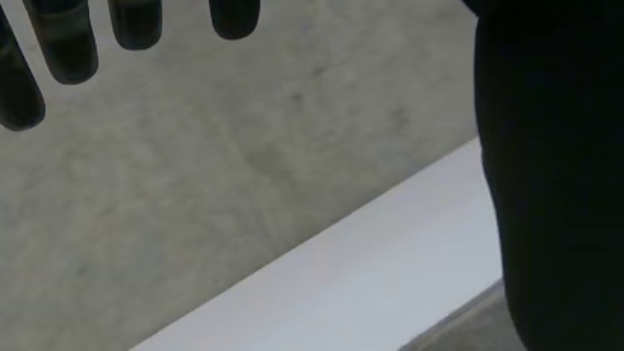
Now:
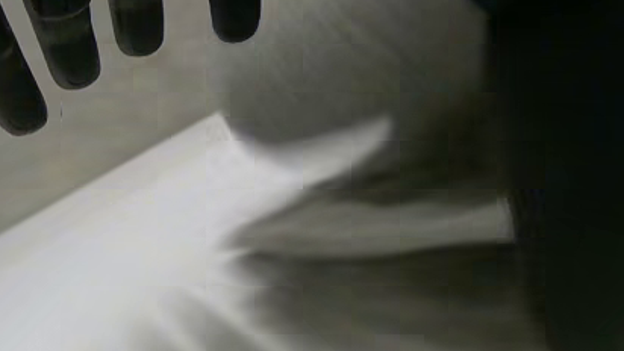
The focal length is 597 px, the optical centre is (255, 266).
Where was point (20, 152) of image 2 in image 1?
[151, 268]
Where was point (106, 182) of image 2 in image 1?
[235, 296]
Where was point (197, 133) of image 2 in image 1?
[322, 246]
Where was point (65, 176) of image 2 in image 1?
[192, 290]
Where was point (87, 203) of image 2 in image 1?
[221, 320]
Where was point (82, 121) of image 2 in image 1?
[209, 237]
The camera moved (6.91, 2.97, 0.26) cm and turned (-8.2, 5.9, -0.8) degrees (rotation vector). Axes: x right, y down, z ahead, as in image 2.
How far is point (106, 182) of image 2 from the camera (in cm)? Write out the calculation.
Same point in image 1: (235, 296)
Lens distortion: small
Without the rotation = (235, 296) rotated by (8.2, -5.9, 0.8) degrees = (173, 209)
Parallax in x = 173 - 106 = 67 px
Pixels from centre = 173 - 255 = -82 px
Depth = (focal length * move right - pixels from centre * move ahead) / parallax = (597 * 6.91 - (-82) * 0.26) / 67 = (4125.27 - (-21.32)) / 67 = 4146.59 / 67 = 61.9 cm
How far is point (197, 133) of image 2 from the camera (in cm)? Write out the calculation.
Same point in image 1: (322, 246)
Lens distortion: small
Without the rotation = (322, 246) rotated by (8.2, -5.9, 0.8) degrees = (262, 160)
Parallax in x = 262 - 197 = 65 px
Pixels from centre = 262 - 255 = 7 px
Depth = (focal length * move right - pixels from centre * move ahead) / parallax = (597 * 6.91 - 7 * 0.26) / 65 = (4125.27 - 1.82) / 65 = 4123.45 / 65 = 63.4 cm
